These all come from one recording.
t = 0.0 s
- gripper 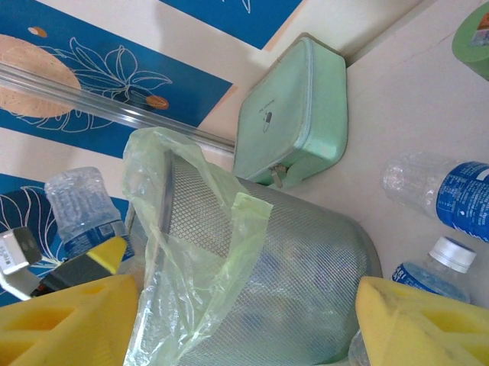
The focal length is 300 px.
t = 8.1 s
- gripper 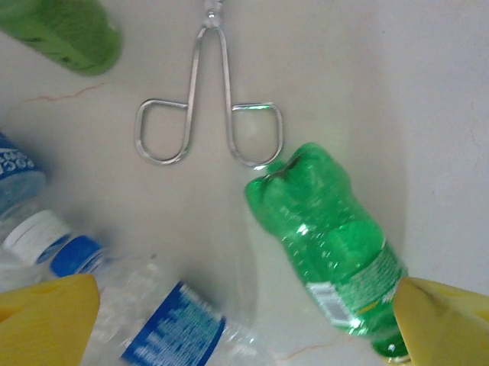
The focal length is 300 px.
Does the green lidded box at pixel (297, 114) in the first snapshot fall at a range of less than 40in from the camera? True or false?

True.

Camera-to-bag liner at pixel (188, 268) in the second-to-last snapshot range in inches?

9in.

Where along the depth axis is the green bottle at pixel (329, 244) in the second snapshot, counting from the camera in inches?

6in.

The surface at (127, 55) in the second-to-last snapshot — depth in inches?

25in.

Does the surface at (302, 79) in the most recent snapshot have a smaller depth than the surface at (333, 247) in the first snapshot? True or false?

True.

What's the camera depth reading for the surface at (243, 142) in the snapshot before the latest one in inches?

25in.

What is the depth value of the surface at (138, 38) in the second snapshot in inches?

8in.

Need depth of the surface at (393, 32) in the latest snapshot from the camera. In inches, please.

8in.

